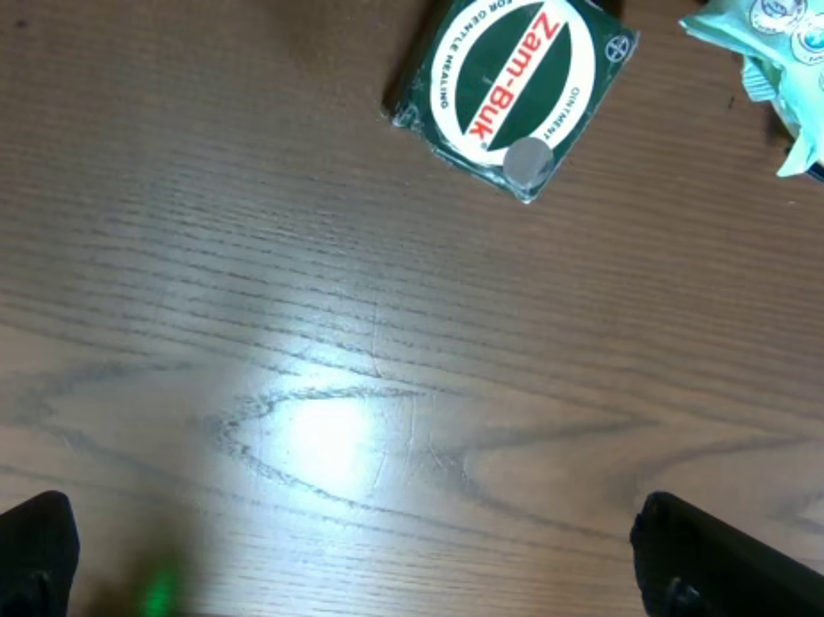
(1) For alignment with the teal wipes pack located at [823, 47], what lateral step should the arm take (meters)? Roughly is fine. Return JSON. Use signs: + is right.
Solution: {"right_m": 0.14}
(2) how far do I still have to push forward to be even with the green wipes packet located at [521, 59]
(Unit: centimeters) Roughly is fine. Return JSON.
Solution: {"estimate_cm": 13}
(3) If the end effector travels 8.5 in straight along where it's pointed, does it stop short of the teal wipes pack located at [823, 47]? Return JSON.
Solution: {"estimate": false}
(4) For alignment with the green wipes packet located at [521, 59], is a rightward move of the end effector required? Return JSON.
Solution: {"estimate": true}
